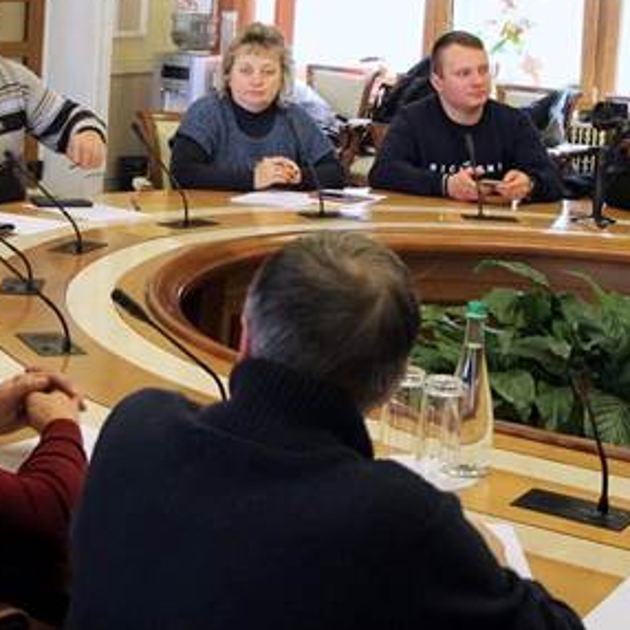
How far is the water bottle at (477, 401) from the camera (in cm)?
238.3
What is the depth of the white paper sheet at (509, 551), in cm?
216.0
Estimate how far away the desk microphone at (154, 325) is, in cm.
265.0
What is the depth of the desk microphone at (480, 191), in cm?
473.2
